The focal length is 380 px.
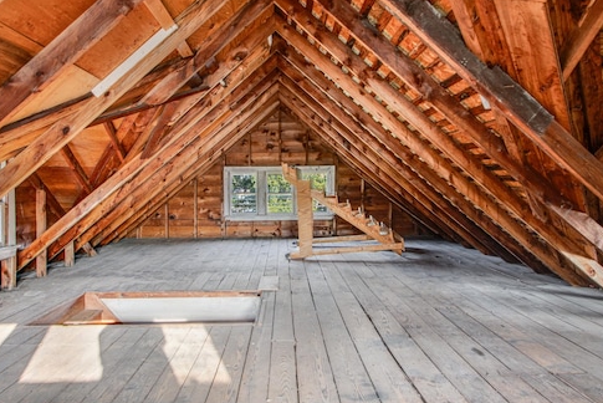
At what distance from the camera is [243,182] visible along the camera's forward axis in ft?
30.6

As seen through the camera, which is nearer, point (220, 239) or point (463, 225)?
point (463, 225)

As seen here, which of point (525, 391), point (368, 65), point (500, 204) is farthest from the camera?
point (500, 204)

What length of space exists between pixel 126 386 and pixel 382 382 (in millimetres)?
1503

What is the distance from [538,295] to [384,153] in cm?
255

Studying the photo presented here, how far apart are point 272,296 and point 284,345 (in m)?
1.28

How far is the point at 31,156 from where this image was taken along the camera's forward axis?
8.23ft

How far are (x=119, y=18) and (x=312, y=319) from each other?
2.63 metres

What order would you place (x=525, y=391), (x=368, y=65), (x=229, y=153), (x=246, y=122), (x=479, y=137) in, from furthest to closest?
(x=229, y=153), (x=246, y=122), (x=368, y=65), (x=479, y=137), (x=525, y=391)

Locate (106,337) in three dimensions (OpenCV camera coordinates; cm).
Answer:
(-152, 106, 292)

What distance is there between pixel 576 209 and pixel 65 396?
12.1ft

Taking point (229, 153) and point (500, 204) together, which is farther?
point (229, 153)

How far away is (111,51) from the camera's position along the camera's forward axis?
80.9 inches

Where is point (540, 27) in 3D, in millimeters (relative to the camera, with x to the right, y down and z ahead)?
(1108, -806, 1745)

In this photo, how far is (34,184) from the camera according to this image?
475cm

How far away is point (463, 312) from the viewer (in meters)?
3.54

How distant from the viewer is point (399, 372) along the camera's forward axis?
2.34 meters

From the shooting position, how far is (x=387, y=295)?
4.09 metres

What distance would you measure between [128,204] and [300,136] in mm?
4546

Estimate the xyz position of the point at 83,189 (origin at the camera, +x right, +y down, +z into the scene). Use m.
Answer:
(-2.69, -0.15, 4.65)

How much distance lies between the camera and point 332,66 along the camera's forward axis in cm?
396

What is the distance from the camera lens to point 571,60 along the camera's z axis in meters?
1.99

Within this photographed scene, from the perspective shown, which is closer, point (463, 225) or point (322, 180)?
point (463, 225)
